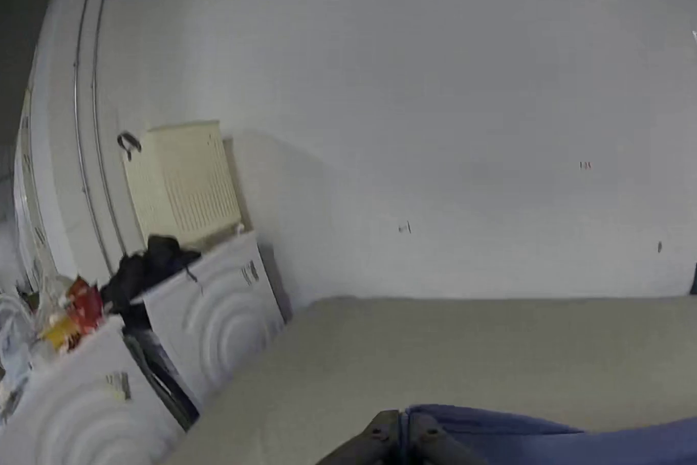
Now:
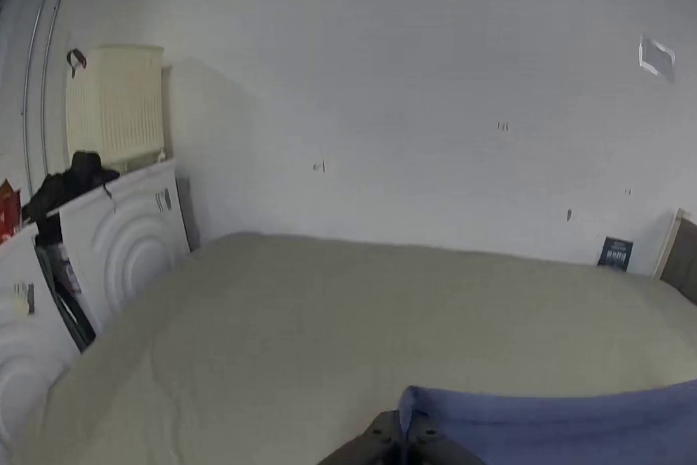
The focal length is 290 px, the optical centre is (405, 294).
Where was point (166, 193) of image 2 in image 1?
[251, 265]
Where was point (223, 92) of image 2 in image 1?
[292, 160]
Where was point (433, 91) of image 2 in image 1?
[509, 137]
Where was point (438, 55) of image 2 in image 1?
[506, 96]
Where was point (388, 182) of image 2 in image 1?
[476, 237]
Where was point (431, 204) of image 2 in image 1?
[522, 255]
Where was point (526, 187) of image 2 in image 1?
[615, 225]
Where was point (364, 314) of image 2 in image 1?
[472, 391]
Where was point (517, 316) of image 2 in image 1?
[620, 378]
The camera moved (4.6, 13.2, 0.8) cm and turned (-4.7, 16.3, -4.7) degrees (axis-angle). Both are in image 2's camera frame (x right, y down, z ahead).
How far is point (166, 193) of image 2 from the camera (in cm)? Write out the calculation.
In image 1: (251, 265)
Lens distortion: too large to triangulate
Depth ≈ 80.9 cm
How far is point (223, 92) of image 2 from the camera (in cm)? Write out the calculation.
In image 1: (292, 160)
Lens distortion: too large to triangulate
Depth ≈ 78.9 cm
